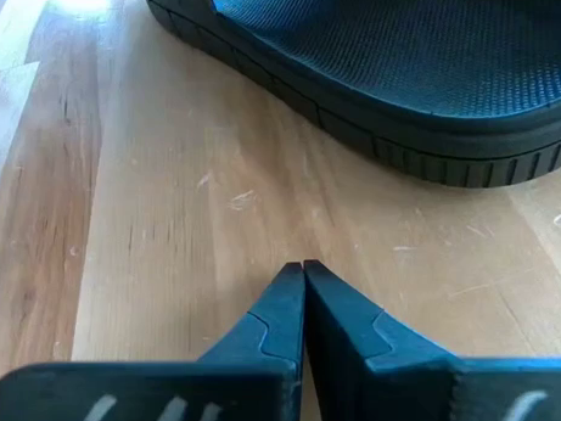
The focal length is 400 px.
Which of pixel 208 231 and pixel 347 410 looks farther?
pixel 208 231

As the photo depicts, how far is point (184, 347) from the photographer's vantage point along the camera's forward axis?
0.105 metres

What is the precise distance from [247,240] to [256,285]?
0.59 inches

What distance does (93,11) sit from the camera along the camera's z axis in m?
0.223

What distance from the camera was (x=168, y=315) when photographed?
11.0cm

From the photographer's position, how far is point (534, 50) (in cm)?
11.1

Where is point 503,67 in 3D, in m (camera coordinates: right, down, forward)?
(0.061, -0.039, 0.109)

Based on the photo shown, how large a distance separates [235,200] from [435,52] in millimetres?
76

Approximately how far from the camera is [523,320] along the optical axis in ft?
0.309

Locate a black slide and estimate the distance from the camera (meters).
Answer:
(421, 65), 0.117 meters

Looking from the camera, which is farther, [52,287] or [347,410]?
[52,287]

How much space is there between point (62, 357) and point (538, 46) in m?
0.159

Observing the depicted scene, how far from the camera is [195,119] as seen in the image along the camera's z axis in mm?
157

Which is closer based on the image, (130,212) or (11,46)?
(130,212)

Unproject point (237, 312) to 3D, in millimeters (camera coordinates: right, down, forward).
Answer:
(-12, 28, 108)

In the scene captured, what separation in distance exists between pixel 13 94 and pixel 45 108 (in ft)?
0.090

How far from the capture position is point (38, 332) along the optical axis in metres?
0.113

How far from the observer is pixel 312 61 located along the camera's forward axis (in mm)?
126
